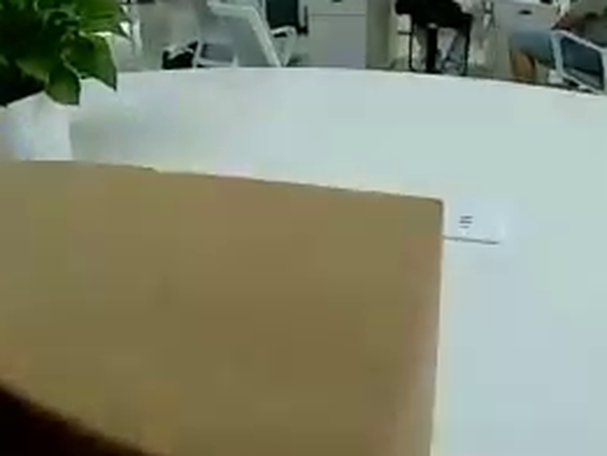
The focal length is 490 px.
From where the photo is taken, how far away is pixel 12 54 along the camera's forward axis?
57.5 cm

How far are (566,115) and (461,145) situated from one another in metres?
0.27

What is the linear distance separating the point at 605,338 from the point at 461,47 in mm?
2538

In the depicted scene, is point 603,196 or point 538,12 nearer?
point 603,196

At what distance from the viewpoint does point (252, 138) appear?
0.72 m

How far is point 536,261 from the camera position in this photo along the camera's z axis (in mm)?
424

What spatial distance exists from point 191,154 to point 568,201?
50.8 cm

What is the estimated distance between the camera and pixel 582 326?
347mm

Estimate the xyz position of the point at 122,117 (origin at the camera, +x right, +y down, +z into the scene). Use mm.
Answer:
(-357, -211, 889)

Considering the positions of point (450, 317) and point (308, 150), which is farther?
point (308, 150)

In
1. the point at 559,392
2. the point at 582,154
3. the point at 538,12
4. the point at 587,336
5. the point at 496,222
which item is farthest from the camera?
the point at 538,12

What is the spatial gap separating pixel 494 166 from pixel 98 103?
832mm

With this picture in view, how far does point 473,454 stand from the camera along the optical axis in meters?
0.27

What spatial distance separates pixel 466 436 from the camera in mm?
283

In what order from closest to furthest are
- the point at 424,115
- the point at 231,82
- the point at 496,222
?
1. the point at 496,222
2. the point at 424,115
3. the point at 231,82

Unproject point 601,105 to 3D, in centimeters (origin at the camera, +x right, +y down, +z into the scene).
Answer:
(56.6, -24.7, 80.4)

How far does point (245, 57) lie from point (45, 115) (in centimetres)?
63.7

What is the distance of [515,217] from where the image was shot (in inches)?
19.37

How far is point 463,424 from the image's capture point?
29.0cm

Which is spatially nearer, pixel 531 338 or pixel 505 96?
pixel 531 338

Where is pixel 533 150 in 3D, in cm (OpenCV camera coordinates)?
(32.3, -11.4, 63.7)

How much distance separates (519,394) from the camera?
0.30m

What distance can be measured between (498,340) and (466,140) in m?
0.40
